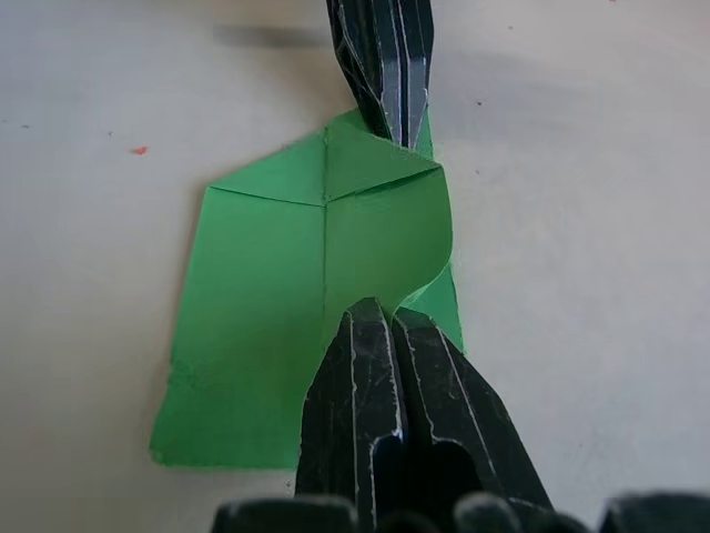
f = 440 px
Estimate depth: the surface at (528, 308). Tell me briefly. About 127 millimeters from the camera.
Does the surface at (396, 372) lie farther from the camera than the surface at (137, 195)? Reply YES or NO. NO
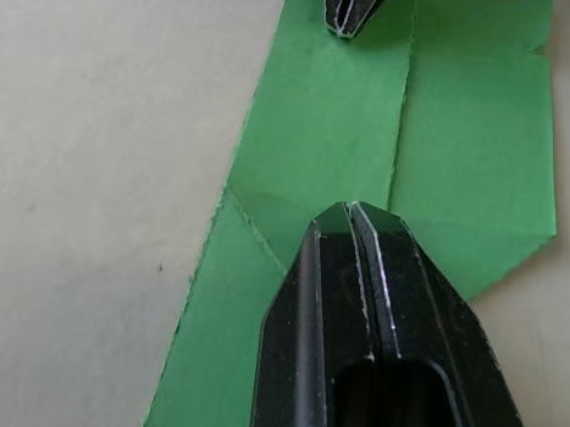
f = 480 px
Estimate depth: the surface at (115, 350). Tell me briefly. About 98 millimeters from the camera.
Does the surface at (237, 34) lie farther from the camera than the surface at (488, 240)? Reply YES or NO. YES
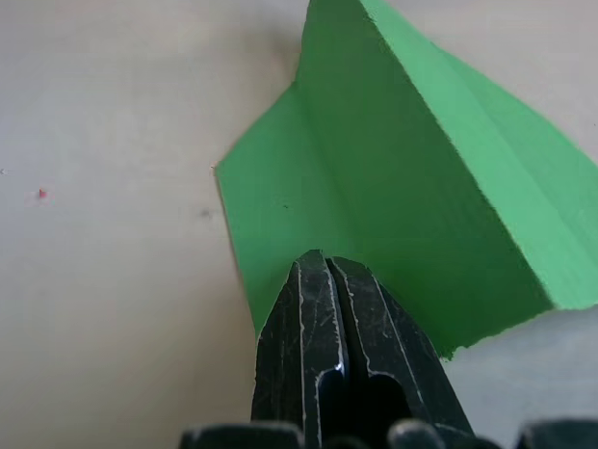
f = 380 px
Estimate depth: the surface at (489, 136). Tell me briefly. About 83 millimeters from the camera.
